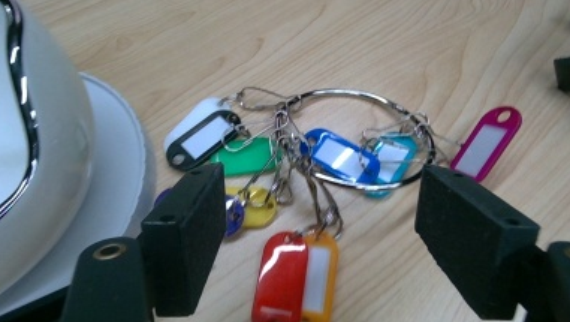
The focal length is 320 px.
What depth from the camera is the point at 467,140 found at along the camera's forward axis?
6.92 inches

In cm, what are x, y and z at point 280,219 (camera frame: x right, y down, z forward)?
(-0.2, 3.0, 16.5)

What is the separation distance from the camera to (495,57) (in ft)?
0.759

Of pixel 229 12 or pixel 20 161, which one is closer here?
pixel 20 161

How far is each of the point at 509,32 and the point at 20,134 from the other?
307 millimetres

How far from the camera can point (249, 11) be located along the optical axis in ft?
0.828

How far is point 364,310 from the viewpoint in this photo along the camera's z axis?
143 mm

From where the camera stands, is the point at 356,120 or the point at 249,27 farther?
the point at 249,27

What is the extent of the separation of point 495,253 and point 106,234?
0.149m

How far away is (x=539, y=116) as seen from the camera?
0.204m

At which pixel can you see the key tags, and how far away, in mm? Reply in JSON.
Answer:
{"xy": [298, 285], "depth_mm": 142}

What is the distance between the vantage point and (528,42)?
0.241m

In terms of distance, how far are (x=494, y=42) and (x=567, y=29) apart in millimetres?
67

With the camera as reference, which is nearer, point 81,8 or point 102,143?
point 102,143

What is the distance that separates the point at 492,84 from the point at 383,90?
77mm

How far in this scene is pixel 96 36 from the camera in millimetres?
234

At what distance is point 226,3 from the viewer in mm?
257

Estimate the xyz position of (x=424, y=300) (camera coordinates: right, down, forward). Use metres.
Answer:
(0.064, 0.064, 0.146)

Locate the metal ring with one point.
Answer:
(362, 143)
